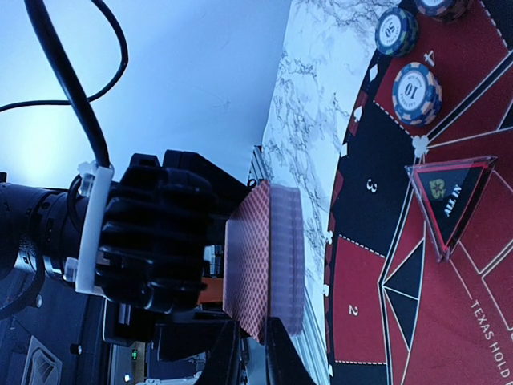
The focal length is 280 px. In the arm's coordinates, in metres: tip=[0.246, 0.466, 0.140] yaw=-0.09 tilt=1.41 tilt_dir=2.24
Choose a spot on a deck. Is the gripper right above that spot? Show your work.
Deck: at (272, 257)
Spot straight below the gripper: (461, 293)
Gap right in the picture ≈ 0.001 m
Gap up in the picture ≈ 0.028 m
Picture right, in the arm's axes = (cos(yaw), sin(yaw)) = (cos(-0.09), sin(-0.09)) = (0.996, -0.090)
Picture up, in the arm's axes = (-sin(yaw), cos(yaw)) = (0.090, 0.996)
Move = gap right · picture right + gap up · picture up = 0.001 · (0.996, -0.090) + 0.028 · (0.090, 0.996) = (0.004, 0.028) m
Goal = tip + move = (0.246, 0.466) + (0.004, 0.028) = (0.250, 0.494) m
Length of the move = √(0.004² + 0.028²) = 0.028 m
Lined up (within 0.02 m)? 0.028 ≥ 0.02, so no
